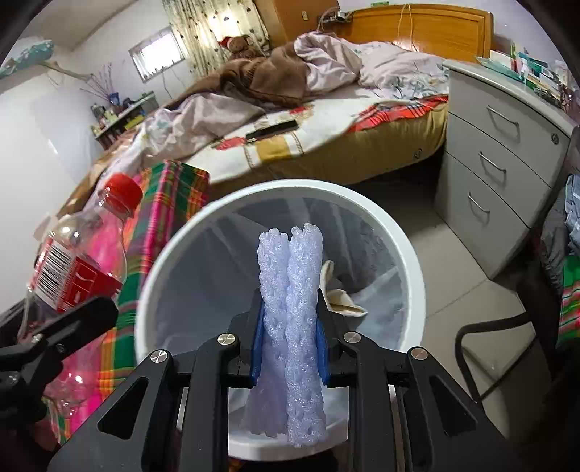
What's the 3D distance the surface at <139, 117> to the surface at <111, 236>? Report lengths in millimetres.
About 2296 millimetres.
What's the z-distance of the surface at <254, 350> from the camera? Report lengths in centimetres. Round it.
Maybe 7 centimetres.
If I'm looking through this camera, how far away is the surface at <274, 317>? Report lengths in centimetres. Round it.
That's 9 centimetres.
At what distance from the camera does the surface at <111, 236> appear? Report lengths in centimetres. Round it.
That's 29 centimetres.
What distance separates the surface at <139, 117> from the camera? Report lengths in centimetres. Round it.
Estimated at 172 centimetres.
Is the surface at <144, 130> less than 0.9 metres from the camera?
Yes
